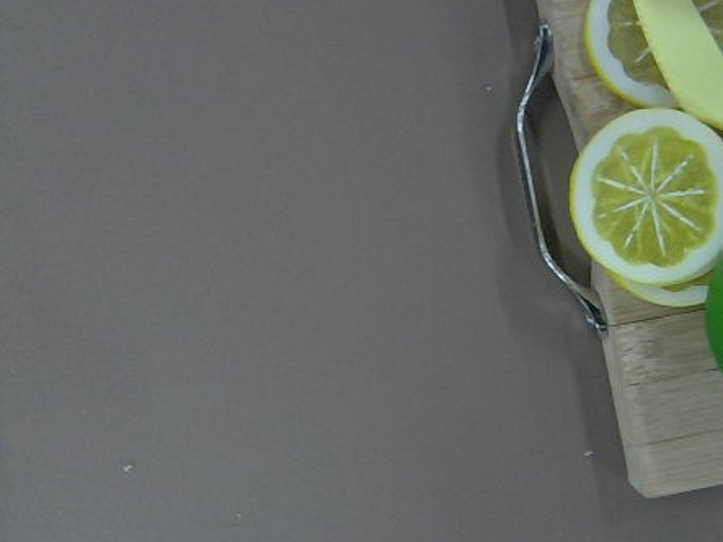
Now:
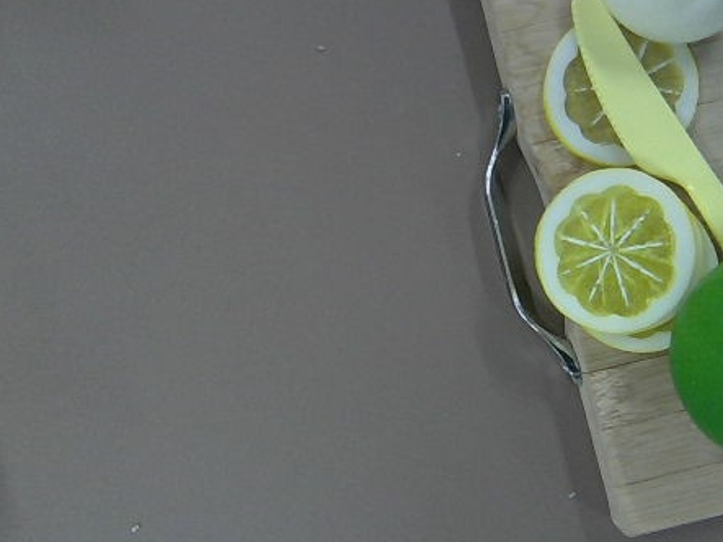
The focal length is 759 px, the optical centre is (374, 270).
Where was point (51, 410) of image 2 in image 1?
[42, 340]
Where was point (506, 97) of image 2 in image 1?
[545, 28]
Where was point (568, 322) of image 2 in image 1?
[598, 271]
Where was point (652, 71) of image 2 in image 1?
[702, 8]
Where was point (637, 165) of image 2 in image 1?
[681, 107]
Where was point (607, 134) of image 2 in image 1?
[651, 74]
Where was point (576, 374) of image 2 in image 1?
[602, 327]
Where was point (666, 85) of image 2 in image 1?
[716, 25]
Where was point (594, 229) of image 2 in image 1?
[634, 172]
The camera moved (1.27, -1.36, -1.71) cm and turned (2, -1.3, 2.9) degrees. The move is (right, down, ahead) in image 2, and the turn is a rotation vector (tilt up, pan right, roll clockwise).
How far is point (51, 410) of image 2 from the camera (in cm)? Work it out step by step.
Match in image 1: (42, 340)
Lens distortion: small
With the camera's turn undone = (42, 340) rotated by (-2, 1.3, -2.9) degrees = (66, 382)
Parallax in y = 382 − 410 = -28 px
Pixels from centre = 382 − 270 = 112 px
Depth = (focal length × move down − pixels from centre × move ahead) ÷ parallax = (759 × (-1.36) − 112 × (-1.71)) ÷ (-28) = (-1032.24 − (-191.52)) ÷ (-28) = -840.72 ÷ (-28) = 30.0 cm
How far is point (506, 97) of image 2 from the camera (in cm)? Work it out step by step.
Match in image 1: (545, 28)
Lens distortion: small
With the camera's turn undone = (545, 28) rotated by (-2, 1.3, -2.9) degrees = (550, 47)
Parallax in y = 47 − 97 = -50 px
Pixels from centre = 47 − 270 = -223 px
Depth = (focal length × move down − pixels from centre × move ahead) ÷ parallax = (759 × (-1.36) − (-223) × (-1.71)) ÷ (-50) = (-1032.24 − 381.33) ÷ (-50) = -1413.57 ÷ (-50) = 28.3 cm
